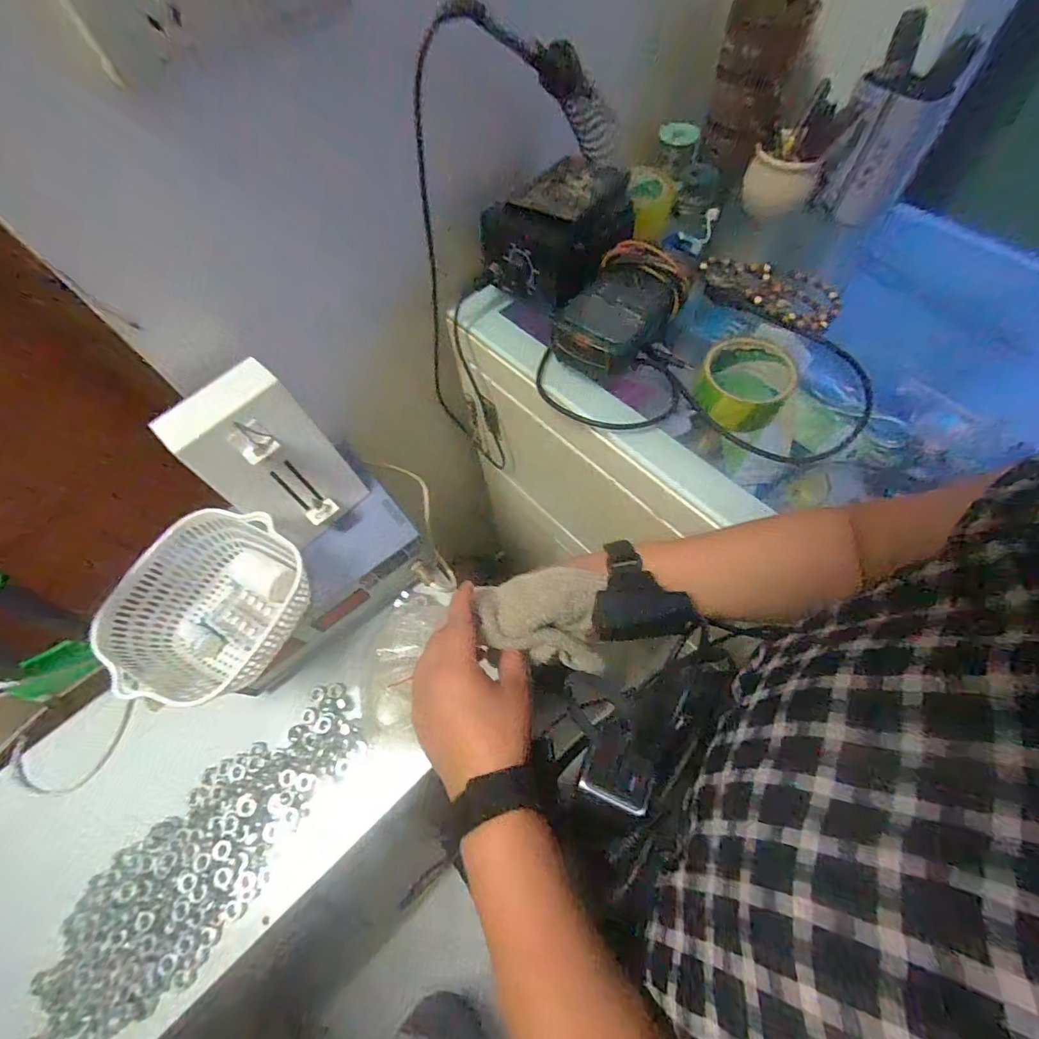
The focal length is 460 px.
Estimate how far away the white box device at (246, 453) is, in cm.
47.7
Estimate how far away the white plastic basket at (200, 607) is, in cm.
46.2
